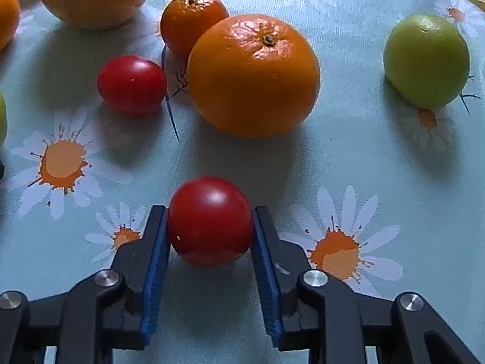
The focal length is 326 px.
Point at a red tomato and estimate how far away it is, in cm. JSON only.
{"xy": [210, 221], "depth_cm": 10.5}
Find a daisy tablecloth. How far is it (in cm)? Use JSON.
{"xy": [392, 145], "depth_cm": 15.2}
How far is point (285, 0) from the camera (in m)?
0.20
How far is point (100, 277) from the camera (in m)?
0.08
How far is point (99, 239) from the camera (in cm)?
13.2
